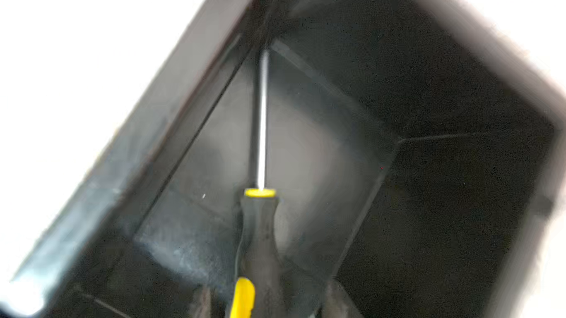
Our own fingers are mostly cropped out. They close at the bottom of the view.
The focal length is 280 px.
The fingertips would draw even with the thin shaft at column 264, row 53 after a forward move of 0.089 m.
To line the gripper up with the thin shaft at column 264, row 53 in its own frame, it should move 0.006 m left and 0.062 m up.
